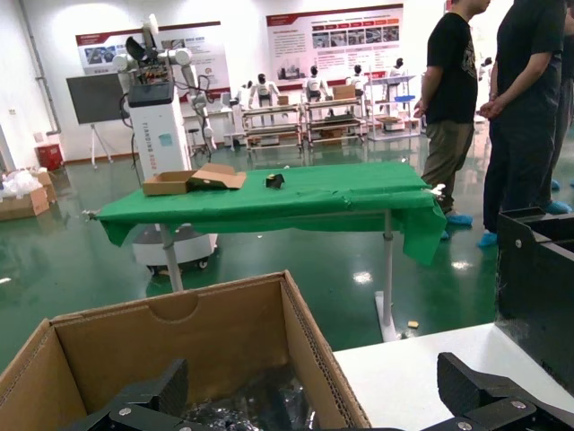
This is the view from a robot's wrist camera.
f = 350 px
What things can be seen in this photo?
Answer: Cardboard boxes, a cloth-covered table, a white robot, standing people, wall posters, a screen on a stand and shelves.
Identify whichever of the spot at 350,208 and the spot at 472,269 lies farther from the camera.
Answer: The spot at 472,269
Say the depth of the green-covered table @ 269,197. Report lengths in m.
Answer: 1.24 metres
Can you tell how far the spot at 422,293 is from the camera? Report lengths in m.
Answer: 1.80 metres
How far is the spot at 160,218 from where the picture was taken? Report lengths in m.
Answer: 1.24 metres
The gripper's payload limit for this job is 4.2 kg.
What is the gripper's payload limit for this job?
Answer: 4.2 kg
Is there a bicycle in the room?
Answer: No, there isn't one.
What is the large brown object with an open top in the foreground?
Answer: A cardboard box
